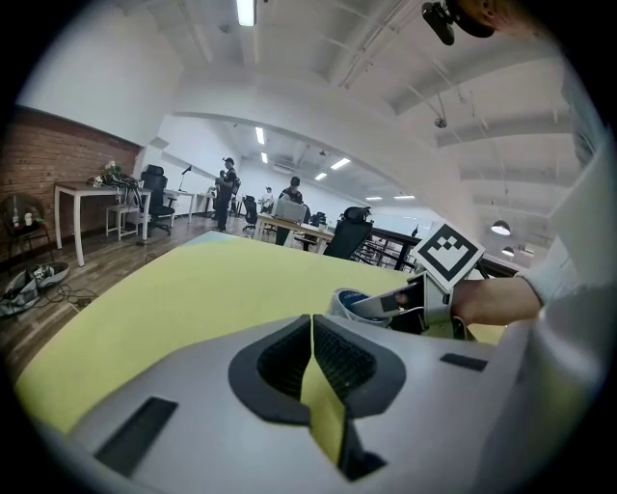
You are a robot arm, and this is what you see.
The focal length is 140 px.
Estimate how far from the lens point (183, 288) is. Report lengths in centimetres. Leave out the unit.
17.1
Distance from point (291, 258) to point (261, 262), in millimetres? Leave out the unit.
121
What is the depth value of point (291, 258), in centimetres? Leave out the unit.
45.8
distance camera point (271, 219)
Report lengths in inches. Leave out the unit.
67.3
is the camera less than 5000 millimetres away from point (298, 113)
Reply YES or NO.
YES
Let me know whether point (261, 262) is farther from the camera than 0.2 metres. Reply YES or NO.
YES
